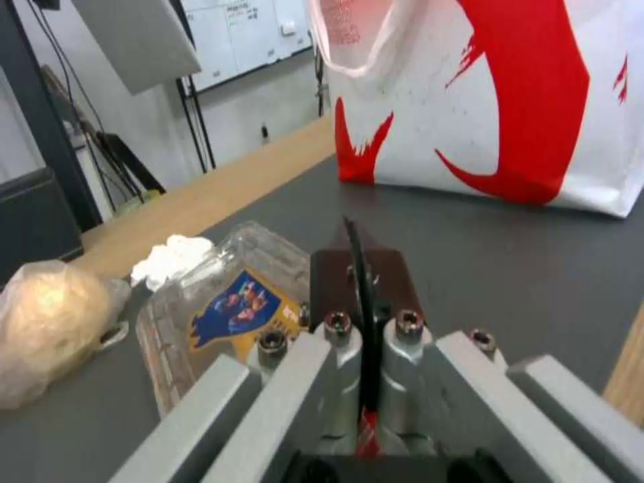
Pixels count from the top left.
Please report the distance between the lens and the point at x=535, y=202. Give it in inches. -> 10.3 in or so.
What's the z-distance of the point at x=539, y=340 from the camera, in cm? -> 17.7 cm from the camera.
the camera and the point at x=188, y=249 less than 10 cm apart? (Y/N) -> N
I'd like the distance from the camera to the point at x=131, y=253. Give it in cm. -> 42.5 cm, roughly.
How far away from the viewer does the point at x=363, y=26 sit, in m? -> 0.268 m or so.
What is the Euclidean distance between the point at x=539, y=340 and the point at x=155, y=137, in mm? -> Around 3238 mm, point to point.
